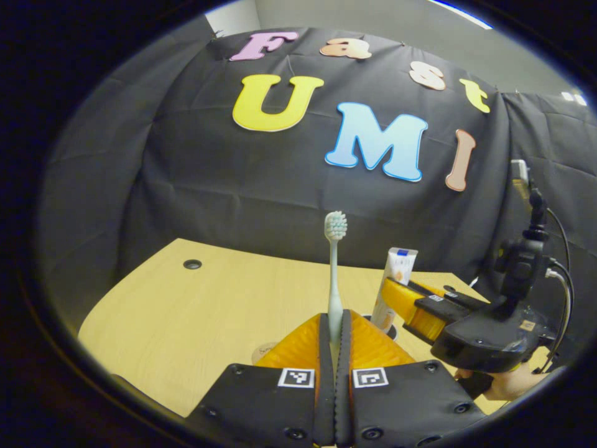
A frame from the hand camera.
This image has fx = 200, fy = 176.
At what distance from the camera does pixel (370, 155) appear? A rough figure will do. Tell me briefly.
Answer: 29 inches, roughly.
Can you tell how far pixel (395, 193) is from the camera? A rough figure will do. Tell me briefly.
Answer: About 29 inches.
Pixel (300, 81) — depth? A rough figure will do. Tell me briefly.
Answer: Maybe 28 inches.
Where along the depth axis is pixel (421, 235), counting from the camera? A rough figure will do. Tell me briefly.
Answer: Looks like 30 inches.
